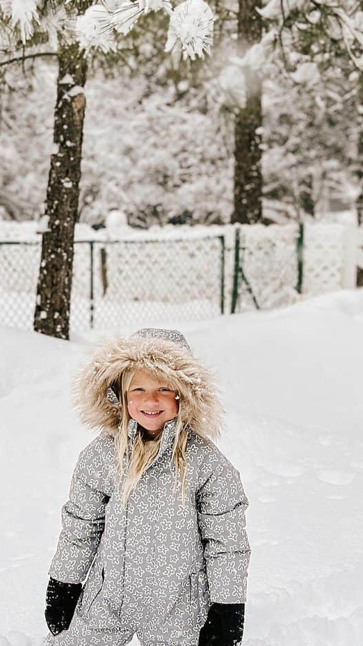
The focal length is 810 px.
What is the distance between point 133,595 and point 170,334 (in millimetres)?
813

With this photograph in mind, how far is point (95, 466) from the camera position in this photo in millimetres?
2526

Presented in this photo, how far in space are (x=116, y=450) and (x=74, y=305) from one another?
394 inches

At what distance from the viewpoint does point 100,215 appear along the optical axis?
60.4 feet

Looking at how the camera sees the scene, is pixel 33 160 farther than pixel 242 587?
Yes

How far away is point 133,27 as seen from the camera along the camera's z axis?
494 cm

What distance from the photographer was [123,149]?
17903 millimetres

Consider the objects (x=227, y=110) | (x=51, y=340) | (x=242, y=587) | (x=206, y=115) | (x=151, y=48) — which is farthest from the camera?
(x=206, y=115)

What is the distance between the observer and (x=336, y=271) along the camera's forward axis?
10844 mm

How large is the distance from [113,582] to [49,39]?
139 inches

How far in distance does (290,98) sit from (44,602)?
13.8 metres

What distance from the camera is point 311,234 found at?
1104 cm

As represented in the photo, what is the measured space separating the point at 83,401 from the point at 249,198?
9.86 metres

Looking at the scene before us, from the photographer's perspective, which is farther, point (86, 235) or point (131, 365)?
point (86, 235)

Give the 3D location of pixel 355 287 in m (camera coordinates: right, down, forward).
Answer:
(2.19, -0.44, 10.41)

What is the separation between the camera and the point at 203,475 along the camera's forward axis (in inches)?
96.8

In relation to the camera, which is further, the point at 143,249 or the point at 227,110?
the point at 143,249

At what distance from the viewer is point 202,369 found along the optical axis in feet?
8.20

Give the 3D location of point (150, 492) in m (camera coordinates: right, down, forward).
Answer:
(-0.09, 0.51, 2.44)

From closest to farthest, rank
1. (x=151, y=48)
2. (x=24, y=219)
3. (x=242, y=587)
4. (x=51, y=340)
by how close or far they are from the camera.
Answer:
1. (x=242, y=587)
2. (x=51, y=340)
3. (x=151, y=48)
4. (x=24, y=219)

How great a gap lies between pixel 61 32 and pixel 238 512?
11.0 ft

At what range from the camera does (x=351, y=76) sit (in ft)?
29.5

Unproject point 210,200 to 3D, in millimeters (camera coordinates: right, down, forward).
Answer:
(624, -2674, 17962)
